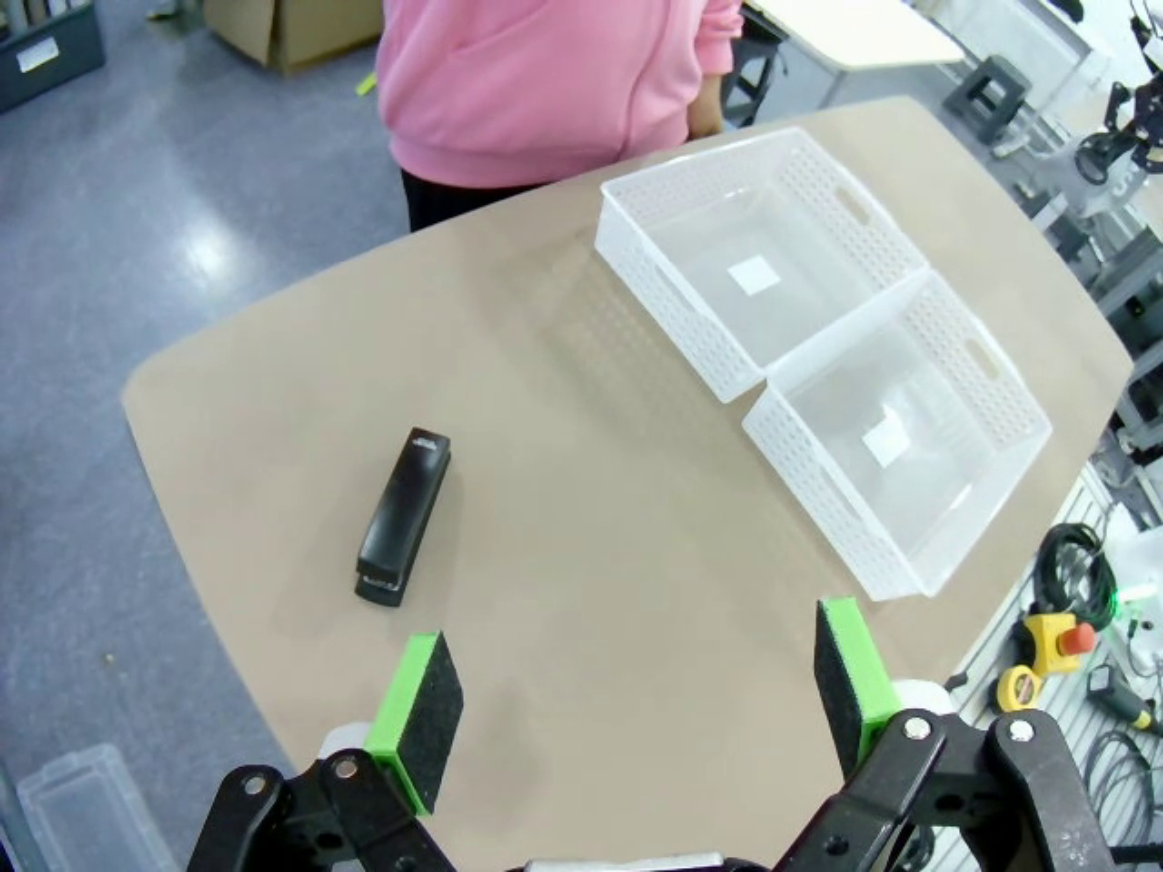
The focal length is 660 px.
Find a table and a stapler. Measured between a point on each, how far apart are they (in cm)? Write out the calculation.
Table: pixel (600, 511), depth ≈ 49.2 cm
Stapler: pixel (404, 515), depth ≈ 40.2 cm
Difference in the image plane ≈ 12.5 cm
Depth difference = 49.2 − 40.2 = 9.0 cm
Straight-line distance = √(difference in the image plane² + depth difference²) = √(12.5² + 9.0²) = 15.4 cm
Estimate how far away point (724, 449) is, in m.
0.540
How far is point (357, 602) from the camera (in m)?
0.421
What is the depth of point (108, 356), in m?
1.326
